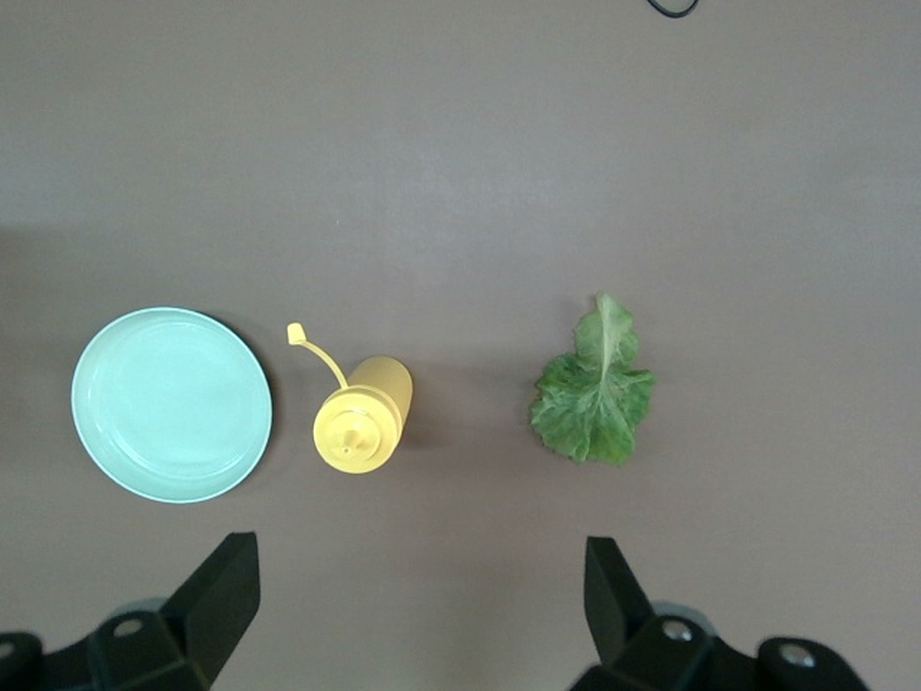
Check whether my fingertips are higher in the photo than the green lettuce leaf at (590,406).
No.

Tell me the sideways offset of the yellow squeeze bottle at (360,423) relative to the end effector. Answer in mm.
Best guess: 60 mm left.

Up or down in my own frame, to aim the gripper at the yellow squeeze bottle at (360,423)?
Go down.

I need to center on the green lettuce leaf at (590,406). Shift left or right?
Right, judging by the image.

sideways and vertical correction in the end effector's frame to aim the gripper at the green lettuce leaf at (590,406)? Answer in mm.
It's 140 mm right and 43 mm down.

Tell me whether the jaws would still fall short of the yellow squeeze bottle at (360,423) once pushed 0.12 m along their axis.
Yes

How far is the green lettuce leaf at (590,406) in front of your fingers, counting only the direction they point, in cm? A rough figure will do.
38 cm in the pointing direction.

